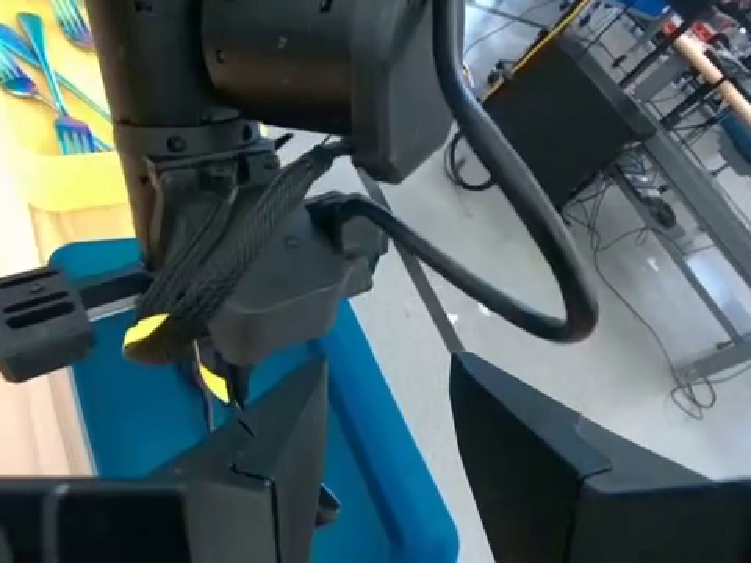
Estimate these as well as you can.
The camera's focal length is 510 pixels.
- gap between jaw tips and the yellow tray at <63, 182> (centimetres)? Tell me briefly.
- The Euclidean distance from the gripper fingertips to the yellow tray at <63, 182> is 32.4 centimetres.
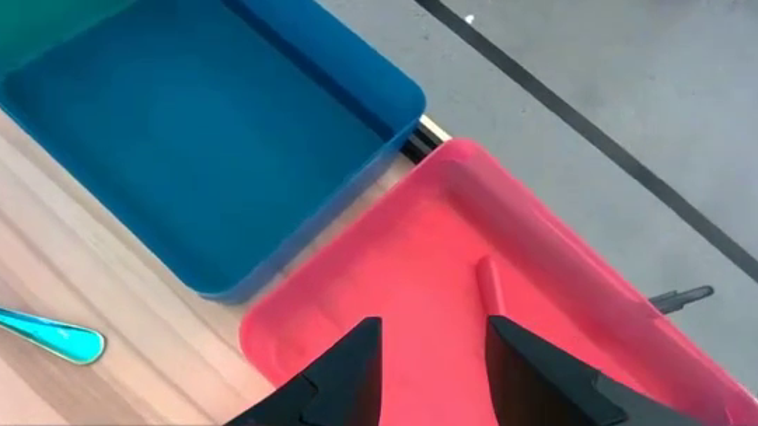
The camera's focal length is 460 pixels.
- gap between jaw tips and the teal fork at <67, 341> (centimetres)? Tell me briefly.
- The Euclidean distance from the gripper fingertips to the teal fork at <67, 341> is 25.5 centimetres.
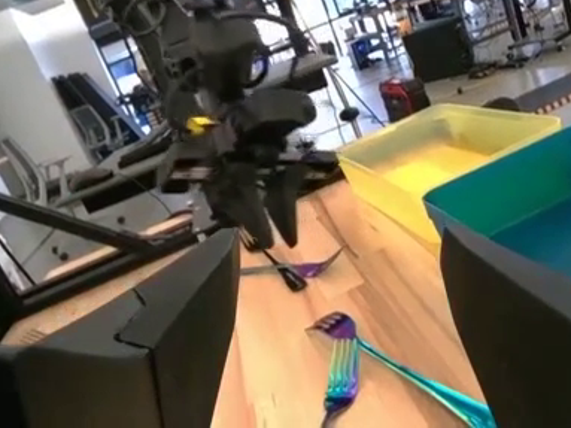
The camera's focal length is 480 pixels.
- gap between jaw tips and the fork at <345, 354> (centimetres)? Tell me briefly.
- The Euclidean distance from the gripper fingertips to the fork at <345, 354> is 30.7 centimetres.
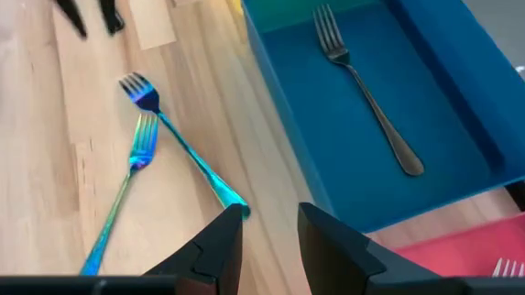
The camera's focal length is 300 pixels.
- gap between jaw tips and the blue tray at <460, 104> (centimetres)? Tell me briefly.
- The Euclidean distance from the gripper fingertips to the blue tray at <460, 104> is 27.9 centimetres.
